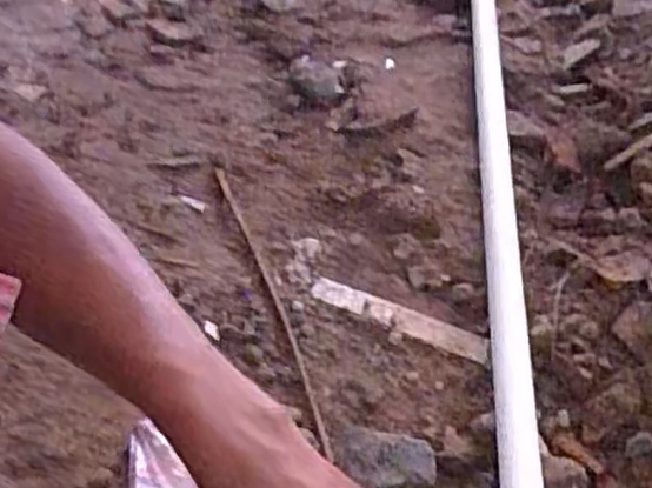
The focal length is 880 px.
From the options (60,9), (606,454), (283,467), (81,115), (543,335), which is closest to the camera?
(283,467)

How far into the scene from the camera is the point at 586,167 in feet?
3.181

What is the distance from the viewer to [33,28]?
3.787 ft

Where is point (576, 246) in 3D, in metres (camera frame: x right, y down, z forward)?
(0.250, 0.002, 0.884)

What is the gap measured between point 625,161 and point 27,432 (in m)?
0.661

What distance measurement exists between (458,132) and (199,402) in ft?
2.373

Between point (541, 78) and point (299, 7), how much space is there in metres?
0.354

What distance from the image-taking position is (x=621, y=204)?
36.06 inches

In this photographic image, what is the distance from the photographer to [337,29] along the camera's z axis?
116.9 cm

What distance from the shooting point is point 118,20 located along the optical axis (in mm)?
1189

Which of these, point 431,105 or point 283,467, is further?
point 431,105

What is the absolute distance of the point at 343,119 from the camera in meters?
1.043

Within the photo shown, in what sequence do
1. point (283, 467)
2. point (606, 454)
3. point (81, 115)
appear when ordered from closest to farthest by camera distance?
1. point (283, 467)
2. point (606, 454)
3. point (81, 115)

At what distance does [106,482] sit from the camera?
68.7cm

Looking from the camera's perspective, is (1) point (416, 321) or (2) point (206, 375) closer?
(2) point (206, 375)

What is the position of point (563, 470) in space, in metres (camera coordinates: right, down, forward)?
(0.188, 0.180, 0.706)

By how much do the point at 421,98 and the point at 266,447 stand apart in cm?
77.2

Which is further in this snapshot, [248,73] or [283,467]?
[248,73]

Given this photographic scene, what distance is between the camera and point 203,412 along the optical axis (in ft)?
1.201

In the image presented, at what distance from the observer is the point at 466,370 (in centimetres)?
79.0

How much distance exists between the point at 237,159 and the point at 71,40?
325mm

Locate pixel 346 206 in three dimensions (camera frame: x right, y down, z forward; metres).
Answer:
(0.022, -0.040, 0.941)

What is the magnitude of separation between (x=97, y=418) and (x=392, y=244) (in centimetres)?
33.3
